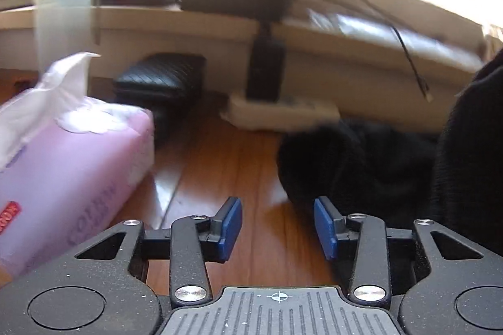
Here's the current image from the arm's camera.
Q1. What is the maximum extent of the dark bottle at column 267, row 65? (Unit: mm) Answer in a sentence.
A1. From one end to the other, the dark bottle at column 267, row 65 is roughly 79 mm.

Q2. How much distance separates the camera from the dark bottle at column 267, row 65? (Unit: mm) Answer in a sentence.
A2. In this image, the depth of the dark bottle at column 267, row 65 is roughly 332 mm.

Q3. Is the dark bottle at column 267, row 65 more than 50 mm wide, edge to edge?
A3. No.

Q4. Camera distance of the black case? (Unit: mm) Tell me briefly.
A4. The black case is at a depth of 285 mm.

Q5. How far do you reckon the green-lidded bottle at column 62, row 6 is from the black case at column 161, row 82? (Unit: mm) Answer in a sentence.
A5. The actual distance between the green-lidded bottle at column 62, row 6 and the black case is close to 154 mm.

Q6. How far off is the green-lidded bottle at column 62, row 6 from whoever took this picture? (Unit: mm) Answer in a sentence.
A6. From where the picture was taken, the green-lidded bottle at column 62, row 6 is about 253 mm away.

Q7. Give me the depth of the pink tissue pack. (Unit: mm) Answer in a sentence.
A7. Measured from the camera, the pink tissue pack is 132 mm away.

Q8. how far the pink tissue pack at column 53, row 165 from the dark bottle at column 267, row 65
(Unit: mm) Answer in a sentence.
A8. Going straight from the pink tissue pack to the dark bottle at column 267, row 65 covers 245 mm.

